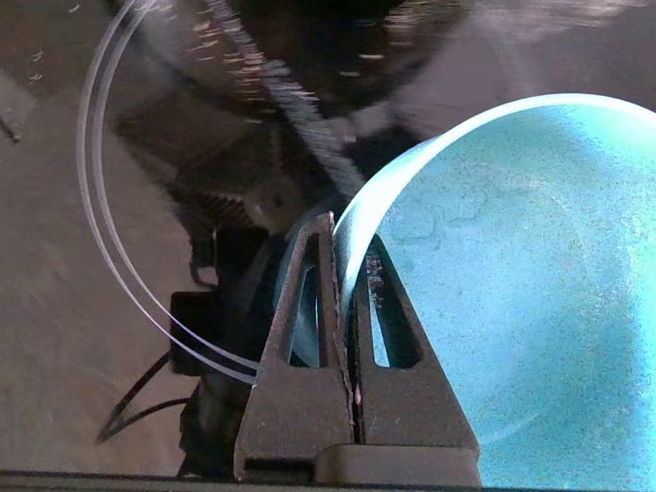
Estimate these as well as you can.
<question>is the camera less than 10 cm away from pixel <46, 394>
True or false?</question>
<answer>False</answer>
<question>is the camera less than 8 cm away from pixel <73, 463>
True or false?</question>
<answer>False</answer>
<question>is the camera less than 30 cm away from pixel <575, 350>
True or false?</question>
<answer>True</answer>
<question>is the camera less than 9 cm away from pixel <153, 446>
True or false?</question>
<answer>False</answer>
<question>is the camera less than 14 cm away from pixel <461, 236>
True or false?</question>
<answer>False</answer>
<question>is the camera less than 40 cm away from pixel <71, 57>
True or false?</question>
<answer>True</answer>
